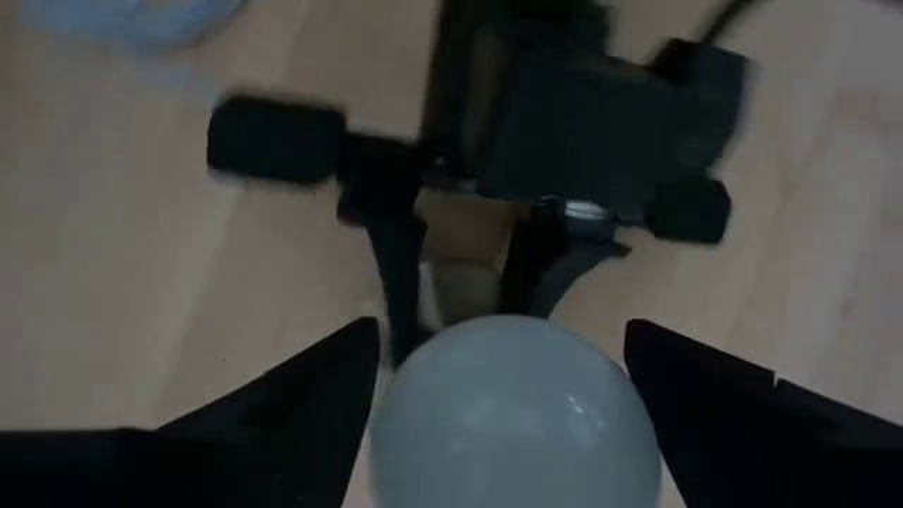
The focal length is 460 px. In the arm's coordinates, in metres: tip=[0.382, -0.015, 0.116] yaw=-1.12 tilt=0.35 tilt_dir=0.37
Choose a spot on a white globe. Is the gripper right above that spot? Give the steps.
White globe: at (512, 425)
Going straight down, the gripper lands at: (498, 334)
Error right in the image ≈ 0.000 m
Error up in the image ≈ -0.013 m
Image right, in the arm's axes = (cos(yaw), sin(yaw)) = (cos(-1.12), sin(-1.12)) = (0.436, -0.900)
Image up, in the arm's axes = (-sin(yaw), cos(yaw)) = (0.900, 0.436)
Move = error right * image right + error up * image up = 0.000 * (0.436, -0.900) + (-0.013) * (0.900, 0.436) = (-0.012, -0.006) m
New position = tip + move = (0.382, -0.015) + (-0.012, -0.006) = (0.370, -0.021) m
Distance to move = sqrt((-0.012)^2 + (-0.006)^2) = 0.013 m
Lined up (within 0.02 m)? 0.013 < 0.02, so yes
